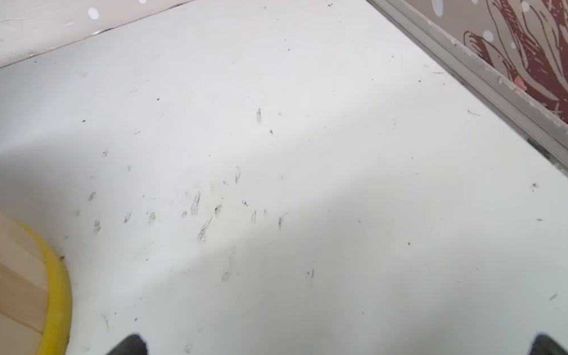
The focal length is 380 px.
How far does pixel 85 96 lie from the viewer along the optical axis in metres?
0.33

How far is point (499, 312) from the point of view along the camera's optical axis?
6.74 inches

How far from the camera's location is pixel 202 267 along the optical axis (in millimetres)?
219

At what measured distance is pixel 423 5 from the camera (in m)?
0.39

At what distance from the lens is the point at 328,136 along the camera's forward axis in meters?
0.25

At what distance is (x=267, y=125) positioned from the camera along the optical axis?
271mm

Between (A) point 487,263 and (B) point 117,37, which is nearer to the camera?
(A) point 487,263

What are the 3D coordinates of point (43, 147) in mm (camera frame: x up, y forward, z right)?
(23, 302, -172)

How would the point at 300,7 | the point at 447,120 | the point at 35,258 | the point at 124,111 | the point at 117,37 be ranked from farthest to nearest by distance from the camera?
the point at 117,37 > the point at 300,7 > the point at 124,111 > the point at 447,120 > the point at 35,258

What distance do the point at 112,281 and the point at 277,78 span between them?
0.555ft

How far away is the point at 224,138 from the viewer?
0.895 feet

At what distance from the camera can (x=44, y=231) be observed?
0.841 feet

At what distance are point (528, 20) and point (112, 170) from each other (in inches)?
12.74

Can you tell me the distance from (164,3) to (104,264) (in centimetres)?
31.3

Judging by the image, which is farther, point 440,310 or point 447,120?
point 447,120

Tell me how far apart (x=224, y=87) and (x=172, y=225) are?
0.378ft

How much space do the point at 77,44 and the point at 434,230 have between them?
1.192 ft

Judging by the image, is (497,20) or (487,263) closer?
(487,263)

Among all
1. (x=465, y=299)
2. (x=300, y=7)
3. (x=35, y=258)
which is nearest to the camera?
(x=465, y=299)

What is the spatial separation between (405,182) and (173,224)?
0.457 ft

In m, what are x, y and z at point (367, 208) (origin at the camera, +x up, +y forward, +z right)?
(-0.016, 0.216, 0.049)

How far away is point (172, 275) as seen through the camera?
22.0 centimetres

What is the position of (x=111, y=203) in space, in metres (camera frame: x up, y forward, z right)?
(-0.013, 0.258, -0.106)
